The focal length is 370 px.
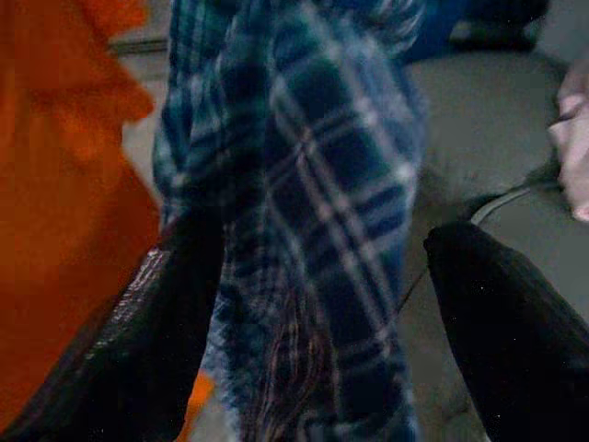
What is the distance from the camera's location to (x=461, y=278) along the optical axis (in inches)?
3.29

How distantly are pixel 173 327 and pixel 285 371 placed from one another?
3.8cm

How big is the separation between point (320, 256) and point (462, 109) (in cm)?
35.5

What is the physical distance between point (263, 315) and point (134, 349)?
2.53 inches

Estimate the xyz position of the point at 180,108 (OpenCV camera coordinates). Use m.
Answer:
(-0.035, -0.032, 0.111)

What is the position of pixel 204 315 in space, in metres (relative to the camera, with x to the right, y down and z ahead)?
(-0.021, 0.023, 0.085)

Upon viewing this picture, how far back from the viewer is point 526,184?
0.314m

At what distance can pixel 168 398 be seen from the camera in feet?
0.220

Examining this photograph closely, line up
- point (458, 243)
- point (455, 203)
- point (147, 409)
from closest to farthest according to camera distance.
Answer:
point (147, 409) → point (458, 243) → point (455, 203)

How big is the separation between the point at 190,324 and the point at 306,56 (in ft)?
0.187

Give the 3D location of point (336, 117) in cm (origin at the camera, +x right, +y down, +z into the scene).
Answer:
(0.7, -1.8, 7.0)

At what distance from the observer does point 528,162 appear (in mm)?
322

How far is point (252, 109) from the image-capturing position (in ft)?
0.304

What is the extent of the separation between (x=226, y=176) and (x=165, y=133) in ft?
0.092

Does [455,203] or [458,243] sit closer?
[458,243]

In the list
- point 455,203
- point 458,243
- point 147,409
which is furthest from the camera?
point 455,203

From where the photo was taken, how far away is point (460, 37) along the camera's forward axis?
0.502m

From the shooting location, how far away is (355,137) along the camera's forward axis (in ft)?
0.226

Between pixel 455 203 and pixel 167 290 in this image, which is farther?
pixel 455 203

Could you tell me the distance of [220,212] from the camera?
0.113 m

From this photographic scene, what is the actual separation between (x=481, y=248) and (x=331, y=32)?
54mm

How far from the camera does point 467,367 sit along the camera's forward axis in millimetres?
84
